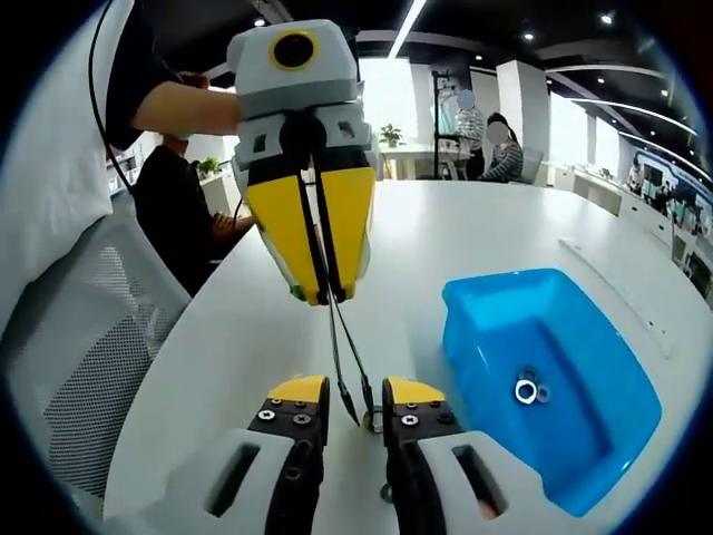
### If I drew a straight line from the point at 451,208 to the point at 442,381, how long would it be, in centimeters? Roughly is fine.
Approximately 38 centimeters.

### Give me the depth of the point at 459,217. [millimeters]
Approximately 394 millimeters.

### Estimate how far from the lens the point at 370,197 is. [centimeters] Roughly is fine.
Approximately 8 centimeters.

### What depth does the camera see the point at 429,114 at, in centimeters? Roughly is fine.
Approximately 335 centimeters.

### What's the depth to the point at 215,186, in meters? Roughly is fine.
Approximately 2.61 meters.

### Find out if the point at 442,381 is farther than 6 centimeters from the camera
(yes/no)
Yes.

